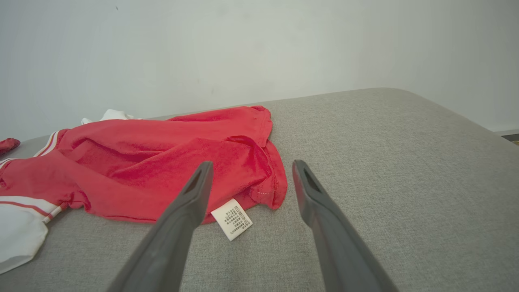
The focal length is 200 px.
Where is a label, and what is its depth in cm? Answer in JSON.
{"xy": [233, 220], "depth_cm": 18.6}
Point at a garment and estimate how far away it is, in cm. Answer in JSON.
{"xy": [114, 166], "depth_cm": 27.0}
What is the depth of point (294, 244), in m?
0.17
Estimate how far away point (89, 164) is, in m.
0.27
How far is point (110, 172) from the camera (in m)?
0.26
